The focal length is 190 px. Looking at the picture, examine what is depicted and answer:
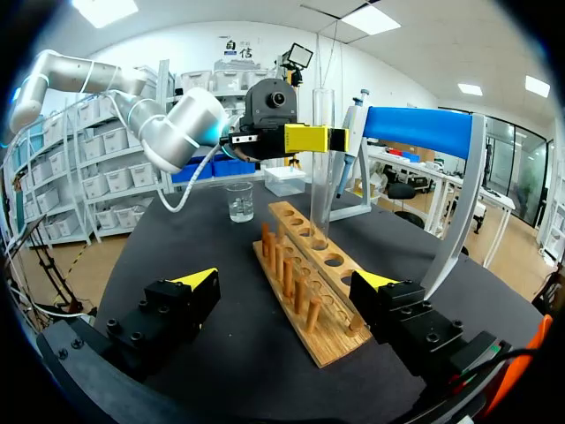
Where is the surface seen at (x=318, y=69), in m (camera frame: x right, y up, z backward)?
(0.467, 2.010, -2.166)

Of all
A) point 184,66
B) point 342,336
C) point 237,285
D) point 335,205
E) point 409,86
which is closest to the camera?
point 342,336

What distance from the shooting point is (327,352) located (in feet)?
0.47

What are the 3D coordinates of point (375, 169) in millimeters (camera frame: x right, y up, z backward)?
(1619, 677, -3064)

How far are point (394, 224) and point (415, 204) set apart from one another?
112.06 inches

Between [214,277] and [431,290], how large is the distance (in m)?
0.27

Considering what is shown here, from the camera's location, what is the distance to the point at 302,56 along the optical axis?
4.379ft

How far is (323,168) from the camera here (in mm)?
172

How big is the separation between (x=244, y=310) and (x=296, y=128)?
0.723 feet

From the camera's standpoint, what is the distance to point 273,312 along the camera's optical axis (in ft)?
0.69

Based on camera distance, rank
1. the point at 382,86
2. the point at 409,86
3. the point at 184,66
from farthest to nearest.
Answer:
the point at 409,86 > the point at 382,86 > the point at 184,66

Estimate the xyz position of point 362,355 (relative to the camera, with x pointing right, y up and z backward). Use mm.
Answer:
(84, -164, -143)

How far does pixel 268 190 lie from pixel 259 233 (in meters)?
0.28

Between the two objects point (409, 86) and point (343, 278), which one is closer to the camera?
point (343, 278)

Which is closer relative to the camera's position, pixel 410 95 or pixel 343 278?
pixel 343 278

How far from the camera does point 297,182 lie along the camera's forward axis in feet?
1.97

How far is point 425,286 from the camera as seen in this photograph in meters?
0.19

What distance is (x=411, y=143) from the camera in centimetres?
23.5

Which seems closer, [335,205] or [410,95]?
[335,205]

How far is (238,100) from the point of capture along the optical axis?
1777 millimetres

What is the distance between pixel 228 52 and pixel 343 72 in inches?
71.17

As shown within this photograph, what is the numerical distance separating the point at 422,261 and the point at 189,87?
1.97 m

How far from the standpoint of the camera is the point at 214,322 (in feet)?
0.61
